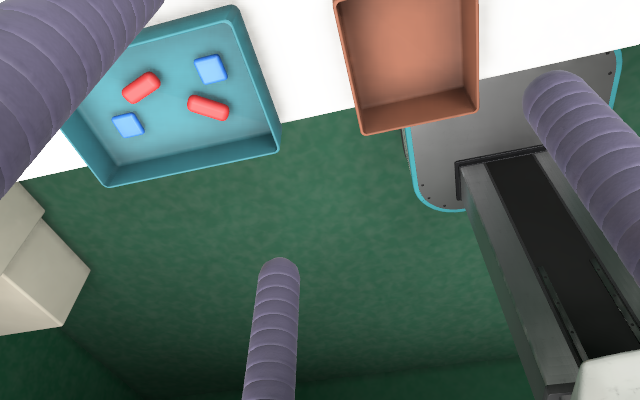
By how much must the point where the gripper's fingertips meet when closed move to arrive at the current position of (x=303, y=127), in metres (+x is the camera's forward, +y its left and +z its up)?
(1.245, 0.055, 0.211)

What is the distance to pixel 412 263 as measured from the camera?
1.832 meters

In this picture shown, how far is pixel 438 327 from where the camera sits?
2.162 metres

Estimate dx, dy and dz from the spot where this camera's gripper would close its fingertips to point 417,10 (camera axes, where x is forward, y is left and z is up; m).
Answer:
(0.278, -0.092, 0.161)

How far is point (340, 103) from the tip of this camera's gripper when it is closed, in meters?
0.360

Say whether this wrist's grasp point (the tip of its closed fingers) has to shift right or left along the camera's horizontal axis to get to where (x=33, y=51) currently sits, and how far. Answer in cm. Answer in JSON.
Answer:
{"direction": "left", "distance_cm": 4.0}

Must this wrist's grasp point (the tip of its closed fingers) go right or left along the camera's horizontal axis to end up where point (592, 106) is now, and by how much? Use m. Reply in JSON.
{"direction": "right", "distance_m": 0.063}

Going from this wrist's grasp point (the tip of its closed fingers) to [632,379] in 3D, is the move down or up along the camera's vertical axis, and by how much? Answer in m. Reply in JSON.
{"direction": "down", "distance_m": 0.233}

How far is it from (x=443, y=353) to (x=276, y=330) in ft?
7.934

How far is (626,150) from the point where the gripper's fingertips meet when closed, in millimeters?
80

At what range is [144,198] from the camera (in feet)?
5.209

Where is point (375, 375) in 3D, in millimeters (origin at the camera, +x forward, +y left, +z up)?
(2477, -318, -1006)

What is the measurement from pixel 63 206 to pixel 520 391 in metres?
2.295

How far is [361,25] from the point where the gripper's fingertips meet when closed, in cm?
32.7

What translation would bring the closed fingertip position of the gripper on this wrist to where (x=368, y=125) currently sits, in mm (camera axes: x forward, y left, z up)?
(321, -50, 58)

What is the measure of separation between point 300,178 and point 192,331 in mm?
1151

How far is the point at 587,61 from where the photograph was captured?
966 millimetres

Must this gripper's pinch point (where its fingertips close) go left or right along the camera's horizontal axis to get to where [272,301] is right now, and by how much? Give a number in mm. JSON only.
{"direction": "left", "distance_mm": 19}

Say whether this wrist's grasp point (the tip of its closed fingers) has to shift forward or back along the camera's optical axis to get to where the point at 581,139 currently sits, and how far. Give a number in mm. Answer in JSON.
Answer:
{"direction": "back", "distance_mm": 41}

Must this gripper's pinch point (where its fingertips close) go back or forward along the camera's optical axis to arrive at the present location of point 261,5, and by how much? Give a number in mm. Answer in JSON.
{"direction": "forward", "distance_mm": 278}
